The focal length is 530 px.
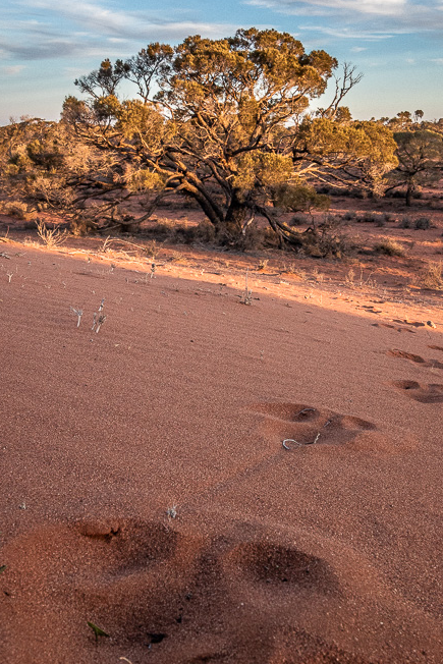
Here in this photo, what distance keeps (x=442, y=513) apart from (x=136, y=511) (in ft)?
3.76

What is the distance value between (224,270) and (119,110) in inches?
258

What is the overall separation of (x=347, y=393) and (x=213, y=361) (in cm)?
90

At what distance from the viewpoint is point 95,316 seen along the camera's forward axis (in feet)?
13.1

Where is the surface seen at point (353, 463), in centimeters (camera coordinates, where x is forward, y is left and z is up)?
(229, -58, -57)

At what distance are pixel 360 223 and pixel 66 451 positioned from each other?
21184 millimetres

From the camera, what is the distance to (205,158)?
14865mm

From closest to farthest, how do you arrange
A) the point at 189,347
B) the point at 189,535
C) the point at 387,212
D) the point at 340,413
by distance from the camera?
the point at 189,535 → the point at 340,413 → the point at 189,347 → the point at 387,212

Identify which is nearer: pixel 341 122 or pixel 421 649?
pixel 421 649

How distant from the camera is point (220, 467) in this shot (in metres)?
2.10

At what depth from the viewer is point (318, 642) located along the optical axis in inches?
50.2

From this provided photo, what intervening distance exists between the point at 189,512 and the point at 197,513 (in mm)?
24

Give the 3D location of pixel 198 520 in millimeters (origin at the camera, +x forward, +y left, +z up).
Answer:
(1722, 75, -615)

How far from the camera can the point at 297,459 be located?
227 cm

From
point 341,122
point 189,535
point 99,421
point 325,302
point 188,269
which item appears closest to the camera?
point 189,535

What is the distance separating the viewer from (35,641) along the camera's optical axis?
121 centimetres

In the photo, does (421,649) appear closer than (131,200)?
Yes

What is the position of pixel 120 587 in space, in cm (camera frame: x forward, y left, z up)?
(143, 27, -69)

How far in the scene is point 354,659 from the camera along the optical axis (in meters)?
1.25

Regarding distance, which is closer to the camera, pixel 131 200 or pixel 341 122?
pixel 341 122

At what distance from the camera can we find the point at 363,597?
4.81ft

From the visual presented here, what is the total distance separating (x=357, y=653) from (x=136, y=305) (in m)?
3.82

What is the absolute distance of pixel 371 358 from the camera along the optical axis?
4.20 metres
